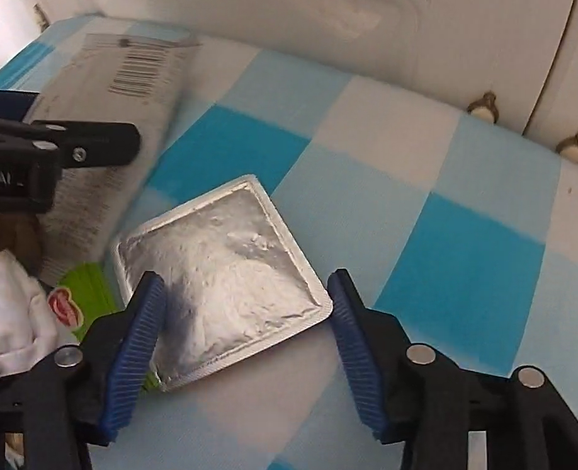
1. Compared with the spot at x=221, y=367, is the spot at x=386, y=164 closer to the camera?
no
2. Measured from the camera, is the spot at x=346, y=85 farther than the spot at x=368, y=364?
yes
3. depth of the spot at x=399, y=115
Reply in plain English.
Around 176 millimetres.
